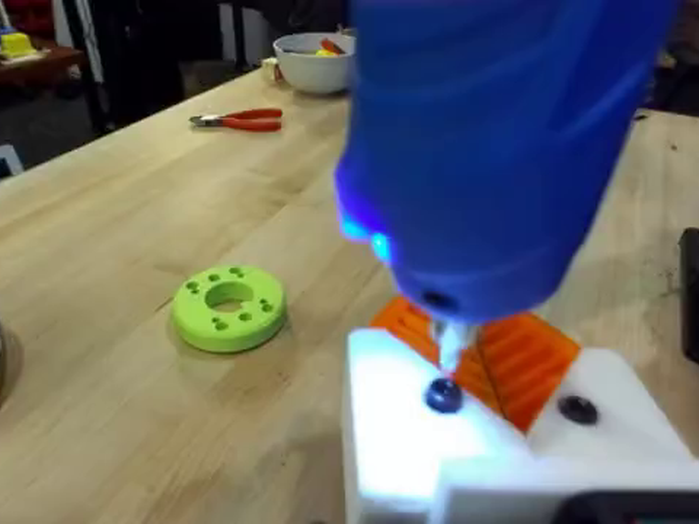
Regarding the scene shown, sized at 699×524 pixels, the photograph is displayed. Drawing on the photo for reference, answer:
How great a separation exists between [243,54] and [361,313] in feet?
10.02

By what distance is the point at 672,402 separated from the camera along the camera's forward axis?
37.6 cm

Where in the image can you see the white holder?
(401,437)

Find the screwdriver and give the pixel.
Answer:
(503, 131)

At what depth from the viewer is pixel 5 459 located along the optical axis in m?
0.31

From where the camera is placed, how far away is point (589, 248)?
20.86 inches

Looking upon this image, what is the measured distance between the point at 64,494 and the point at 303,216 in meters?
0.34

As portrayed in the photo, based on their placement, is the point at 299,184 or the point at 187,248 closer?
the point at 187,248

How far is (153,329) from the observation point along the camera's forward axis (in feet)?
1.35

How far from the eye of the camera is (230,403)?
35.5cm

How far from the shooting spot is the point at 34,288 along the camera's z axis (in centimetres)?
44.7

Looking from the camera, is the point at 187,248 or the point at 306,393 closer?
the point at 306,393

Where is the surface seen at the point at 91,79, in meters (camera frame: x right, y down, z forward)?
(-1.323, -0.935, 2.663)

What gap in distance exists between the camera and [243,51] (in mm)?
3117

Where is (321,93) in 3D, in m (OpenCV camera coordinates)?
(-0.048, -0.280, 0.885)

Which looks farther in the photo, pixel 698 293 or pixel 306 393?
pixel 698 293

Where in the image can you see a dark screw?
[443,396]

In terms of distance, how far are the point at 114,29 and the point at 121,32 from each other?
0.03 meters

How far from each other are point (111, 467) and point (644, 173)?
662 mm

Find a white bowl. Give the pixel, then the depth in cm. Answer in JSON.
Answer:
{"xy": [310, 61], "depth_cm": 81.1}

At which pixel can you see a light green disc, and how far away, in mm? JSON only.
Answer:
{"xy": [229, 307], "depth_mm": 429}

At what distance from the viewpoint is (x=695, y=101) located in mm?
1537
